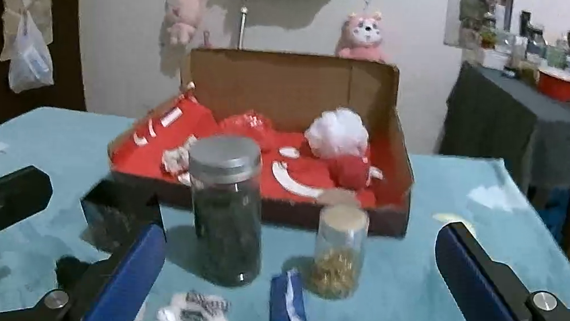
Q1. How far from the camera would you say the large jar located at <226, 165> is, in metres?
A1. 0.243 metres

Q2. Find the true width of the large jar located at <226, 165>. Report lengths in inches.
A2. 2.1 inches

